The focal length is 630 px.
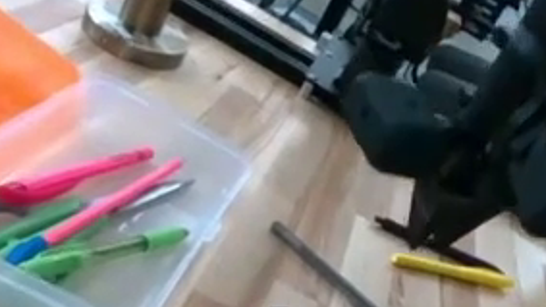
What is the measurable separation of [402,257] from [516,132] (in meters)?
0.222

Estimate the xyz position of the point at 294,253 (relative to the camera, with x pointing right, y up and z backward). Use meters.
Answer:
(0.017, -0.076, -0.471)

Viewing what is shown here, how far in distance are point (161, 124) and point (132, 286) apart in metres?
0.156

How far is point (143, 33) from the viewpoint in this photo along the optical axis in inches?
24.73

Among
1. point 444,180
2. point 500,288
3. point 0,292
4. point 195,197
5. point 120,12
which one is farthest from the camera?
point 120,12

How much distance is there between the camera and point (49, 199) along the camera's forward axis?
0.389 metres

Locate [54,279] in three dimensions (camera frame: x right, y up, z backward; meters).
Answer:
(-0.112, -0.066, -0.339)

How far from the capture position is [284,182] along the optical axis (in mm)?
554

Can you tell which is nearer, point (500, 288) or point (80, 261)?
point (80, 261)

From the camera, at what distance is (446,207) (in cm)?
36.8

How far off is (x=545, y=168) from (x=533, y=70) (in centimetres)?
5.1

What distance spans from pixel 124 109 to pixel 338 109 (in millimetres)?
312

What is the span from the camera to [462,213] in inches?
15.16

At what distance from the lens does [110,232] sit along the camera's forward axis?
39.6 centimetres

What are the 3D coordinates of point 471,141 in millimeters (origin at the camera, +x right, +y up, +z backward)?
(111, 7, -341)

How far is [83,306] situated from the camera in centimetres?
30.4

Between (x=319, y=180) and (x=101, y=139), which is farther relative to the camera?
(x=319, y=180)

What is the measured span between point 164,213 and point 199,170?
6.1cm

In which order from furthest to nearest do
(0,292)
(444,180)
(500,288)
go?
(500,288), (444,180), (0,292)

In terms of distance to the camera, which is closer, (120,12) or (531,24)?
(531,24)

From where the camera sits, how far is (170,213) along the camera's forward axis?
1.444ft

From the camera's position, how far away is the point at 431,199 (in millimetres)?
370

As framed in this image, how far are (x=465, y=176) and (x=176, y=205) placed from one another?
20.7 centimetres
